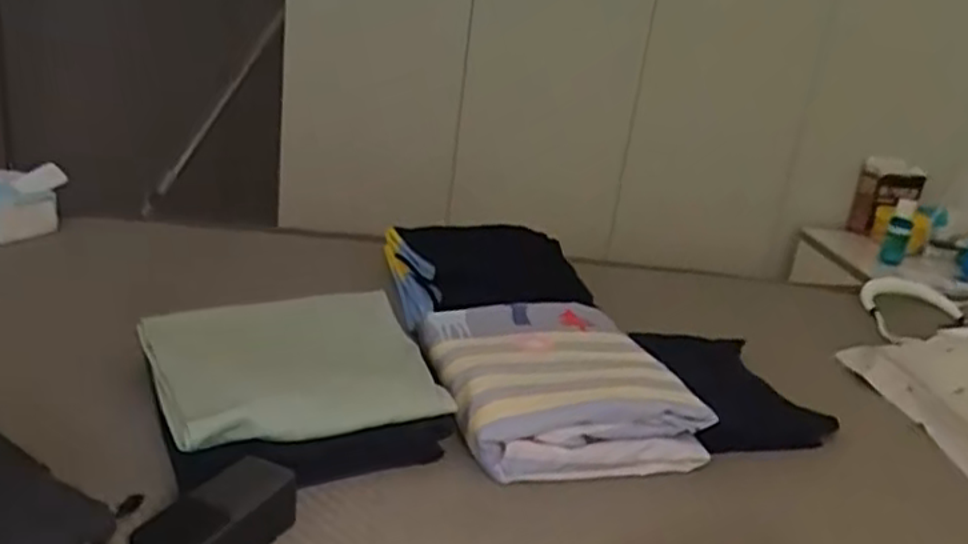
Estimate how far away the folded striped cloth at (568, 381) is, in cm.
89.9
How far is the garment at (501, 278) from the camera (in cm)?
112.7
